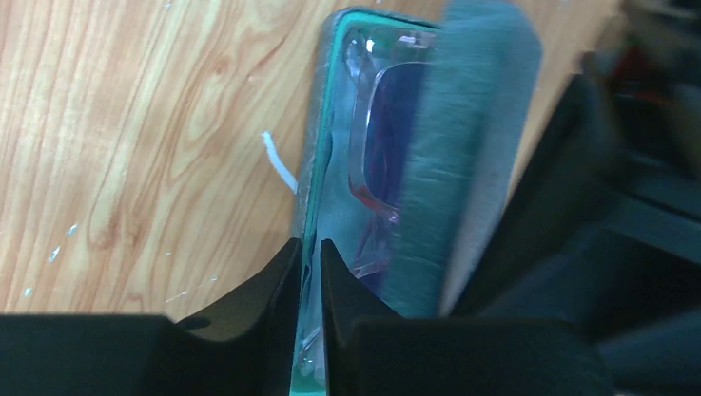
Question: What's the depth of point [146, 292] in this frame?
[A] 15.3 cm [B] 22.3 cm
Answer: [A]

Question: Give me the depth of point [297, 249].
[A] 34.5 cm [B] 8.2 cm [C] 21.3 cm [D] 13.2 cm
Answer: [D]

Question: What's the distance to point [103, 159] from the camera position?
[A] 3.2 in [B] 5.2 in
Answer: [B]

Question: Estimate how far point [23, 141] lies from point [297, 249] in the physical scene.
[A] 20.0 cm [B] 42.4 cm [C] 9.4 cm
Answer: [C]

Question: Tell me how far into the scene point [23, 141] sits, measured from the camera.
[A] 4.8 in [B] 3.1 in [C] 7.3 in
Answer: [A]

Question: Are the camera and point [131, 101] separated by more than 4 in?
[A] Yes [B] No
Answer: [A]

